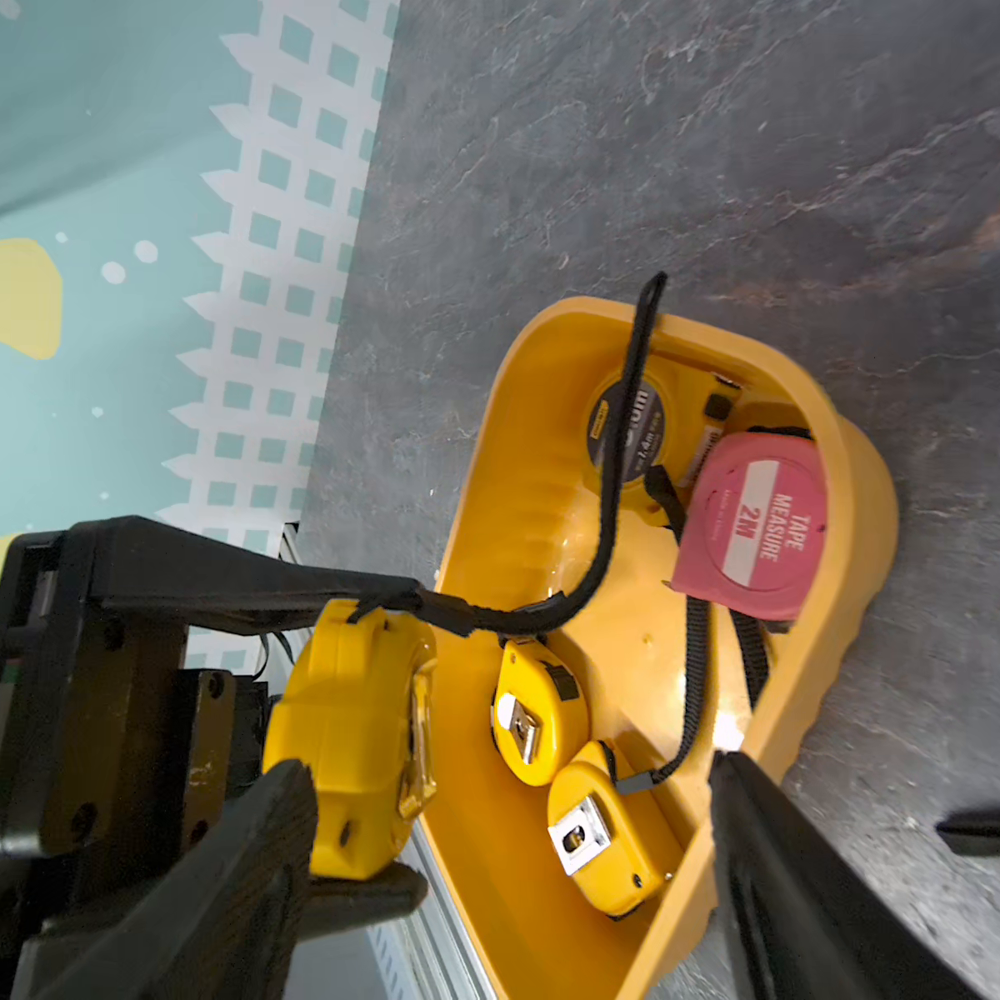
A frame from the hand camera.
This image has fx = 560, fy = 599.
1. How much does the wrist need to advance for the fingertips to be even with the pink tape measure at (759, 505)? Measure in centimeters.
10.5 cm
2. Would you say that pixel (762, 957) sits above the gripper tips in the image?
no
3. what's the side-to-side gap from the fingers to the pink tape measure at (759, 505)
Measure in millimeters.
85 mm to the right
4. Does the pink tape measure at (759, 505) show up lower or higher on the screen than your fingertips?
higher
